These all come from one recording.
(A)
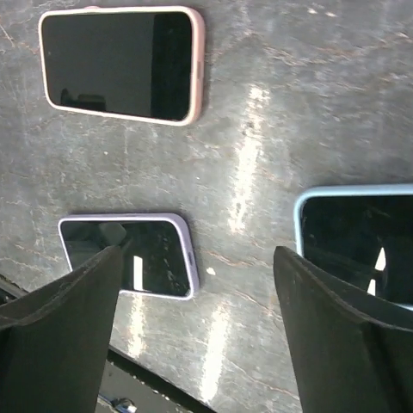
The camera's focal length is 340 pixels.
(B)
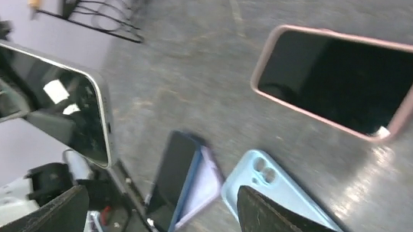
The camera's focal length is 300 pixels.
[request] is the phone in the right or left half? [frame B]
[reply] right
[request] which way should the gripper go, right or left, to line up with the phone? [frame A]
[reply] left
